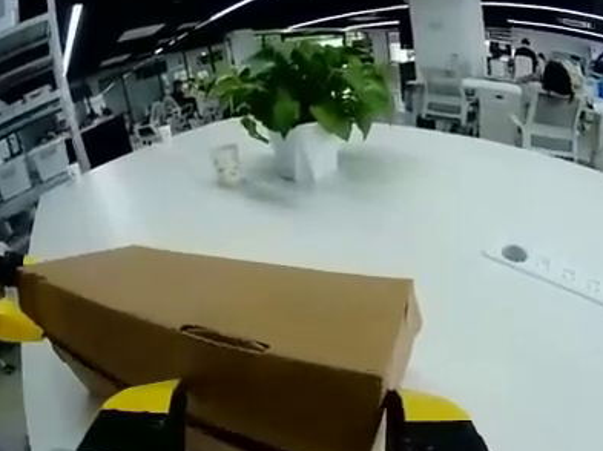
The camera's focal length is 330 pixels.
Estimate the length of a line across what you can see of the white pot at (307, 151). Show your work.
True size ≈ 13.7 cm
Edge pixels: (276, 160), (338, 147)
Apparent size = √((338 − 276)² + (160 − 147)²) = 63 px
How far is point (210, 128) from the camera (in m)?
1.62
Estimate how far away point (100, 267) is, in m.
0.20
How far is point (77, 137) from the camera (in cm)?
167.3
